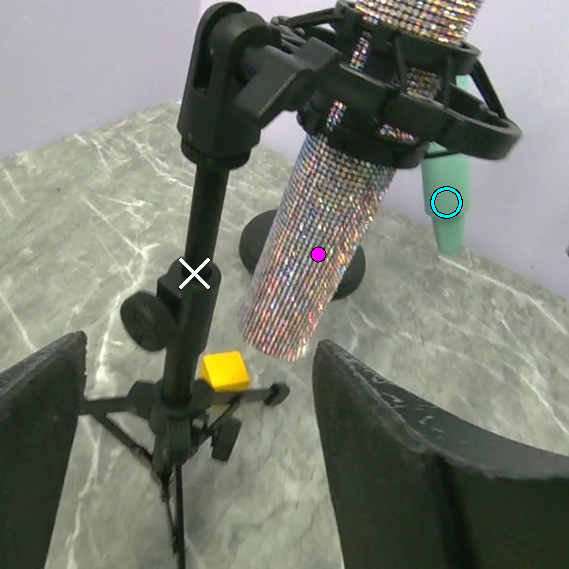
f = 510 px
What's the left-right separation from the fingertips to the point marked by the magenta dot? 4.6 centimetres to the right
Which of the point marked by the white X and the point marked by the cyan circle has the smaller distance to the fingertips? the point marked by the white X
